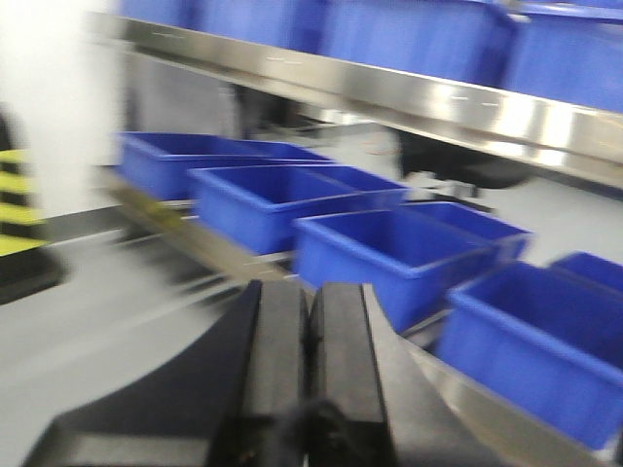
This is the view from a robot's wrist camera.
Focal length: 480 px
The camera sees the point at (x=114, y=65) at a depth of 178 centimeters.
Looking through the camera, the point at (x=205, y=208) is about 141 centimeters away.
In this image, the depth of the point at (x=347, y=270) is roughly 117 centimeters.
The direct distance between the point at (x=347, y=270) and the point at (x=114, y=65) works out to 122 centimeters.
The scene depth at the point at (x=180, y=48) is 134 centimeters.
The scene depth at the point at (x=95, y=445) is 6 centimeters.
Looking at the point at (x=594, y=331) and the point at (x=99, y=214), the camera sits closer to the point at (x=594, y=331).
The segment joining the point at (x=95, y=445) and the point at (x=205, y=208) has a length of 138 centimeters.
